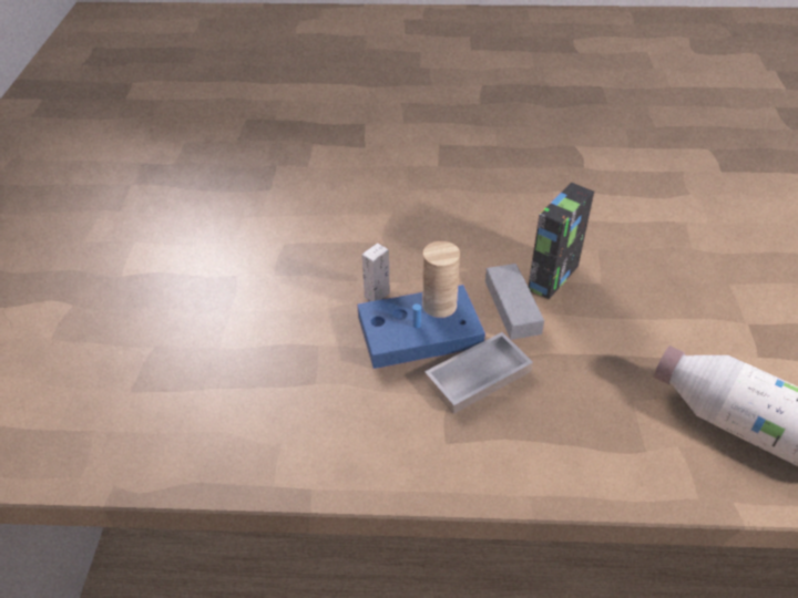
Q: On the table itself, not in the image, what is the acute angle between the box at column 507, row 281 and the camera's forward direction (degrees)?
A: 12°.
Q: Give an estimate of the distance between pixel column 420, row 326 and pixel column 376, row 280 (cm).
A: 6.3 cm.
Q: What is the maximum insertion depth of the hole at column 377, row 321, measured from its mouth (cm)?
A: 0.5 cm.
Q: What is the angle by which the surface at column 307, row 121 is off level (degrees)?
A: 0°.
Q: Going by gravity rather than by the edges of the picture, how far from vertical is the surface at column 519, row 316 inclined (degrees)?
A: 90°.
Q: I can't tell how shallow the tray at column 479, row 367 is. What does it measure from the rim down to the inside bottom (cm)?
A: 0.9 cm.
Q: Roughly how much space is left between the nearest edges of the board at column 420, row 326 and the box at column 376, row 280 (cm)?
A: 1.1 cm.
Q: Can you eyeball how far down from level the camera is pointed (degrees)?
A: 45°.
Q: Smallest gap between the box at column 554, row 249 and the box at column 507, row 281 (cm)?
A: 0.7 cm.
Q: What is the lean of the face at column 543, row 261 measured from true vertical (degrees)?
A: 0°.
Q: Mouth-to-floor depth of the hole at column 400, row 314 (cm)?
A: 0.3 cm.
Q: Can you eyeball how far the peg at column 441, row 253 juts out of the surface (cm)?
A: 6.3 cm.
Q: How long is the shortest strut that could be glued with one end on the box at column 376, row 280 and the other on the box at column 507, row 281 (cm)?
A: 9.4 cm.
